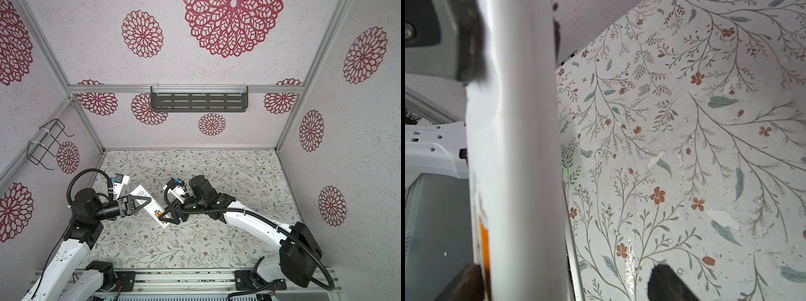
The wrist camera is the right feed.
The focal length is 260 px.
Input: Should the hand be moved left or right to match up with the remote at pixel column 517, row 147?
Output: Left
